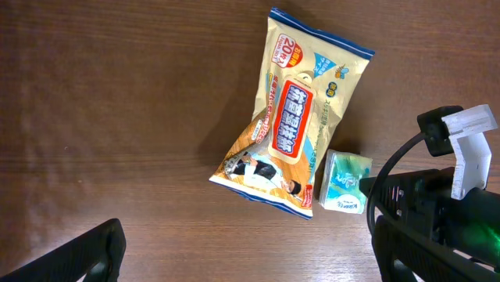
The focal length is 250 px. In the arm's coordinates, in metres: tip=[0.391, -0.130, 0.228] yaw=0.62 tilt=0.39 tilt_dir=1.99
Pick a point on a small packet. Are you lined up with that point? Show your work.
Small packet: pixel (348, 167)
Spot straight below the gripper: (236, 158)
Offset right in the picture ≈ 0.140 m
Offset up in the picture ≈ -0.014 m
Picture right, in the arm's axes = (cos(yaw), sin(yaw)) = (cos(0.62), sin(0.62)) = (0.814, 0.581)
Picture up, in the arm's axes = (-sin(yaw), cos(yaw)) = (-0.581, 0.814)
Move = offset right × picture right + offset up × picture up = 0.140 × (0.814, 0.581) + (-0.014) × (-0.581, 0.814) = (0.122, 0.070) m
Target = tip + move = (0.391, -0.130) + (0.122, 0.070) = (0.513, -0.060) m
Distance to move = √(0.122² + 0.070²) = 0.141 m
Lined up (within 0.02 m)? 0.141 ≥ 0.02, so no
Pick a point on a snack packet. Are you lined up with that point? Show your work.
Snack packet: pixel (315, 63)
Spot straight below the gripper: (236, 158)
Offset right in the picture ≈ 0.094 m
Offset up in the picture ≈ 0.112 m
Picture right, in the arm's axes = (cos(yaw), sin(yaw)) = (cos(0.62), sin(0.62)) = (0.814, 0.581)
Picture up, in the arm's axes = (-sin(yaw), cos(yaw)) = (-0.581, 0.814)
Move = offset right × picture right + offset up × picture up = 0.094 × (0.814, 0.581) + 0.112 × (-0.581, 0.814) = (0.011, 0.146) m
Target = tip + move = (0.391, -0.130) + (0.011, 0.146) = (0.402, 0.016) m
Distance to move = √(0.011² + 0.146²) = 0.146 m
Lined up (within 0.02 m)? 0.146 ≥ 0.02, so no
